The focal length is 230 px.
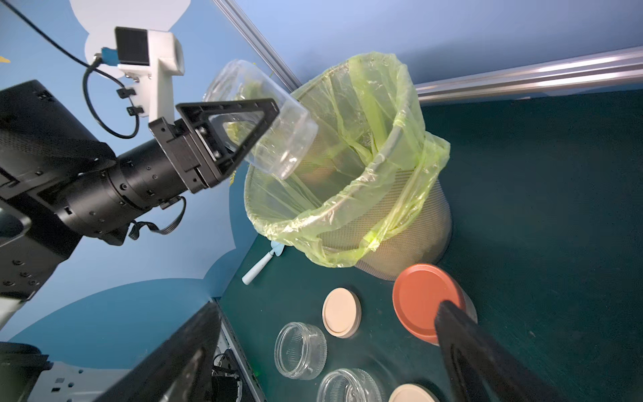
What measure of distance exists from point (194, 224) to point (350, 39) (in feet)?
2.161

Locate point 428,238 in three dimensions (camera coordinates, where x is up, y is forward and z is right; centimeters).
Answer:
(-6.7, 33.5, 15.8)

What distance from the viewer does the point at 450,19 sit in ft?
1.313

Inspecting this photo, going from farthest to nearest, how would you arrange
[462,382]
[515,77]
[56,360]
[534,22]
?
[56,360] → [515,77] → [534,22] → [462,382]

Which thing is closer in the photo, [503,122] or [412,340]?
[412,340]

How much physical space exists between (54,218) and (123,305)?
597mm

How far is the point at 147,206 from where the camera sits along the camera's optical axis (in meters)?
0.216

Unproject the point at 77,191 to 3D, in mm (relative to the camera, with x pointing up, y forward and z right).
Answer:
(-2, 197, -214)

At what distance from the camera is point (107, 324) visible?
24.21 inches

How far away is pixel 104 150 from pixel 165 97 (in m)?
0.069

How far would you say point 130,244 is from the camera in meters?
0.612

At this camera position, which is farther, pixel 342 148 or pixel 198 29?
pixel 198 29

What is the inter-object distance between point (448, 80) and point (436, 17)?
11.8 centimetres

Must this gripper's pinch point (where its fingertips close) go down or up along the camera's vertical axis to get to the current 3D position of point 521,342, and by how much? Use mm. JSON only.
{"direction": "down", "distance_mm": 131}

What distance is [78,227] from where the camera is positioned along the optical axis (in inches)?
8.00

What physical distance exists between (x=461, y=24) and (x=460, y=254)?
37.3 centimetres

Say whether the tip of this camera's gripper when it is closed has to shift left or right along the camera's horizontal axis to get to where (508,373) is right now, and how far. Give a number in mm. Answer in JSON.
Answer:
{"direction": "right", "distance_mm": 50}

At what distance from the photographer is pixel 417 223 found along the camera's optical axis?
0.301 m

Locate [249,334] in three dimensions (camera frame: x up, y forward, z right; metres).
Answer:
(-0.345, 0.577, -0.184)

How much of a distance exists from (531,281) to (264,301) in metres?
0.553

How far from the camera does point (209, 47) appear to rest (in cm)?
64.1

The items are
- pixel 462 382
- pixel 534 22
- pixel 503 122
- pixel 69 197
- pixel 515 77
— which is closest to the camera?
pixel 462 382

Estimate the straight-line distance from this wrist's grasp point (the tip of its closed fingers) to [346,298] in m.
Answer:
0.383

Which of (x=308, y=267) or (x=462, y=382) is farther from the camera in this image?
(x=308, y=267)

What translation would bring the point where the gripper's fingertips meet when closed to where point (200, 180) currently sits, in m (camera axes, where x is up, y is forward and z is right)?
(0.058, 0.093, -0.102)

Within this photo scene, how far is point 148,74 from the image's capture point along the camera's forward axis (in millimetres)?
196

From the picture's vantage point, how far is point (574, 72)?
335 mm
